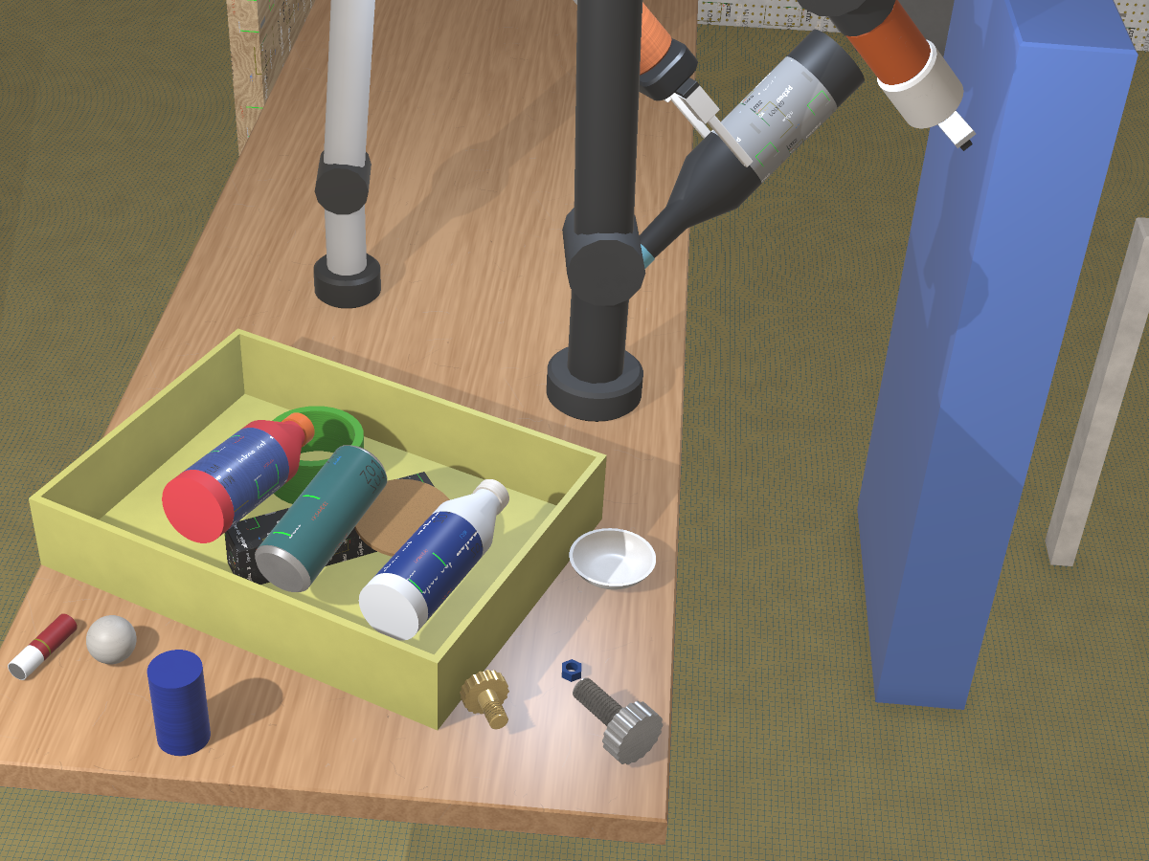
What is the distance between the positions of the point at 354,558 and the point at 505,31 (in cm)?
114.0

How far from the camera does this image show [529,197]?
2043 mm

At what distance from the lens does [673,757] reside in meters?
2.558

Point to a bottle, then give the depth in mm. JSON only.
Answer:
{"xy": [236, 477], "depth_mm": 1428}

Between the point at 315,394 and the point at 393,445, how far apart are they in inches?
3.60

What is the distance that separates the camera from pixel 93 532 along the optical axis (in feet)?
4.680

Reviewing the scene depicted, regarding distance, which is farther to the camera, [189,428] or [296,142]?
[296,142]

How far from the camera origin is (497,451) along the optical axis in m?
1.578

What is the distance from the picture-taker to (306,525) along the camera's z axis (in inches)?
55.18

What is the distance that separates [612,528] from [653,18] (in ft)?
1.688

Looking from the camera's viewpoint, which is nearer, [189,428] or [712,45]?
[189,428]

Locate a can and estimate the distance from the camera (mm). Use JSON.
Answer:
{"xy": [321, 518], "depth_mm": 1410}

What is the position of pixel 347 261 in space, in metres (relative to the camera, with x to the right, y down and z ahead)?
(-0.242, -0.180, 1.810)

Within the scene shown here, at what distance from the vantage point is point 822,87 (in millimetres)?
1740

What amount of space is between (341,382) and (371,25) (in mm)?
354

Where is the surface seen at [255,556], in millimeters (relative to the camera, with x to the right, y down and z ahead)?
(-264, 104, 1407)

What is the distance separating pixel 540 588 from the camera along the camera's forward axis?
58.12 inches

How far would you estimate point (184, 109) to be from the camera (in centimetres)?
415.0

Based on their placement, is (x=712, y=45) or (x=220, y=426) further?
(x=712, y=45)
